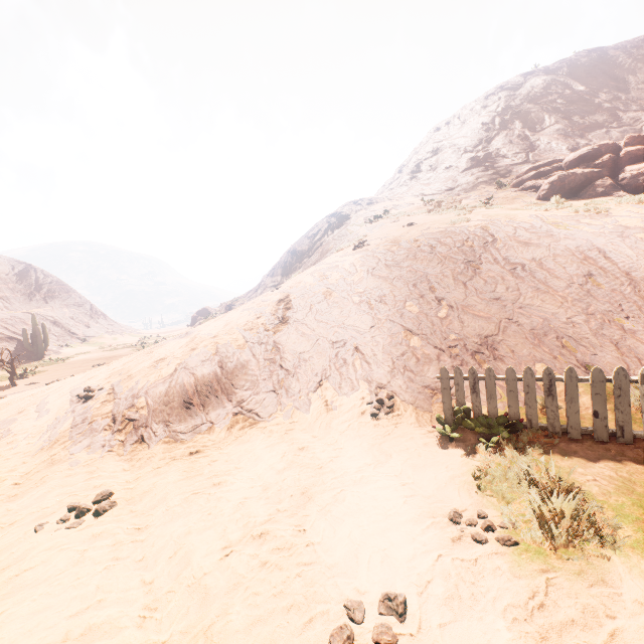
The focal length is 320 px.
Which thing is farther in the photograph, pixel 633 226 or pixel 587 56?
pixel 587 56

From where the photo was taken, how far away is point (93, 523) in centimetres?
396

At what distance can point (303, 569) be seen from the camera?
289cm

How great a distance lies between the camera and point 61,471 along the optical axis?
17.1ft

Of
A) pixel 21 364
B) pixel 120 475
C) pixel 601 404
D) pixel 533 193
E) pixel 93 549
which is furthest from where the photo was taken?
pixel 21 364

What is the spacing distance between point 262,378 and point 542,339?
608 cm

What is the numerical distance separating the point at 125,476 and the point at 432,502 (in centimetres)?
464

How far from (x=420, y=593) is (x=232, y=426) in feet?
15.3

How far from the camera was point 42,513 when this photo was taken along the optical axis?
4344mm

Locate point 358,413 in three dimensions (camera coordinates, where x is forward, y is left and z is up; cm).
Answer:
(611, -70, -173)

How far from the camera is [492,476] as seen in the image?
12.5 feet

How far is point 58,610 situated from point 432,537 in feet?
11.1

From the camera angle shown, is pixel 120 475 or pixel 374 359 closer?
pixel 120 475

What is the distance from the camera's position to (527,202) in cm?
1512

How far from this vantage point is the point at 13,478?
521cm

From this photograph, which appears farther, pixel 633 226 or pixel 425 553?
pixel 633 226

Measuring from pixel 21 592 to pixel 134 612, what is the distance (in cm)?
133

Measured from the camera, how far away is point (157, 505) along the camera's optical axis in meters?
4.20

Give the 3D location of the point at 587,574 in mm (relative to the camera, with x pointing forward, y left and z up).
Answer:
(2523, -2078, -1975)

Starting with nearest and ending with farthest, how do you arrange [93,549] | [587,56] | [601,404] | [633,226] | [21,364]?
1. [93,549]
2. [601,404]
3. [633,226]
4. [21,364]
5. [587,56]

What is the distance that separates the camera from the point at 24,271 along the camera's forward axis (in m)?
41.2

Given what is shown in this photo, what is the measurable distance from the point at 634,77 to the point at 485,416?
4595 cm

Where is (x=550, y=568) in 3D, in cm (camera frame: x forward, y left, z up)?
(261, -185, -199)
